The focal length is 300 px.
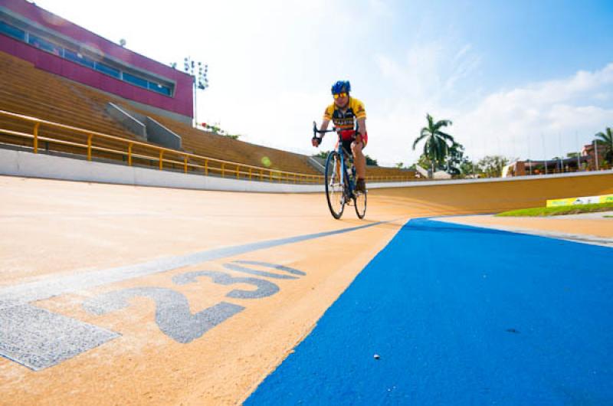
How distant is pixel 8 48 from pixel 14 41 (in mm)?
725

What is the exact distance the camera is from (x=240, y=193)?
14.7 metres

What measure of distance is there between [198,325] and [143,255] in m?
1.14

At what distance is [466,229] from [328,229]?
266cm

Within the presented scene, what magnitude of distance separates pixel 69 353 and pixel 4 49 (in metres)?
31.5

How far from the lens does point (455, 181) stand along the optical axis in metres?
35.9

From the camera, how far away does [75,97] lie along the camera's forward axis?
19406 millimetres

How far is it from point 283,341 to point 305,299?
412 mm

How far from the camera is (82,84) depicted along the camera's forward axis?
25531 mm

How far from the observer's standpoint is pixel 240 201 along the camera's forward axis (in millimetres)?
9555

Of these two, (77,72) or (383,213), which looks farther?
(77,72)

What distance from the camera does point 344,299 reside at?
1356mm

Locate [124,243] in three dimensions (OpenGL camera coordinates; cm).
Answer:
(-134, -30, -220)

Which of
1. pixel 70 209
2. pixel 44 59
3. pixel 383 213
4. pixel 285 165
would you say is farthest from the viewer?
pixel 285 165

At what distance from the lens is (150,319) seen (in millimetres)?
1025

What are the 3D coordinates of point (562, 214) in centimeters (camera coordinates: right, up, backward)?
(788, -37, -918)

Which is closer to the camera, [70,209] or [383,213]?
[70,209]

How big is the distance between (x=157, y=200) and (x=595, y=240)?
7.13m

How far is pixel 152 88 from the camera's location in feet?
106

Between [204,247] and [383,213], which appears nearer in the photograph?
[204,247]

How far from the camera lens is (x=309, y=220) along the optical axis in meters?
5.69

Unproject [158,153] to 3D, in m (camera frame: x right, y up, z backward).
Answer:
(-8.67, 2.89, -17.47)

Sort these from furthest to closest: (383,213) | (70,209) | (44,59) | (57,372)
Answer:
(44,59) → (383,213) → (70,209) → (57,372)
